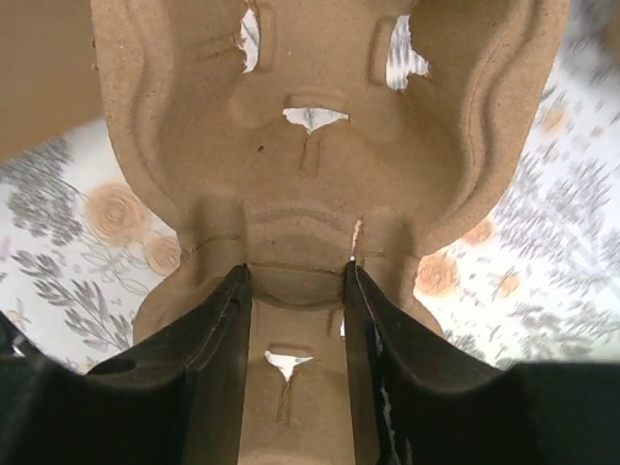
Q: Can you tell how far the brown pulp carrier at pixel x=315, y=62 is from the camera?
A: The brown pulp carrier at pixel x=315, y=62 has a depth from the camera of 0.14 meters.
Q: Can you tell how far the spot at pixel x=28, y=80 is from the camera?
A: The spot at pixel x=28, y=80 has a depth from the camera of 0.28 meters.
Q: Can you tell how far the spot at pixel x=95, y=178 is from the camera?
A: The spot at pixel x=95, y=178 has a depth from the camera of 0.30 meters.
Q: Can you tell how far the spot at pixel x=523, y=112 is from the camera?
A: The spot at pixel x=523, y=112 has a depth from the camera of 0.11 meters.
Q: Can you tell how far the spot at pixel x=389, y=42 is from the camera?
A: The spot at pixel x=389, y=42 has a depth from the camera of 0.14 meters.
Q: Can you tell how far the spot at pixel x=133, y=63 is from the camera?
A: The spot at pixel x=133, y=63 has a depth from the camera of 0.11 meters.
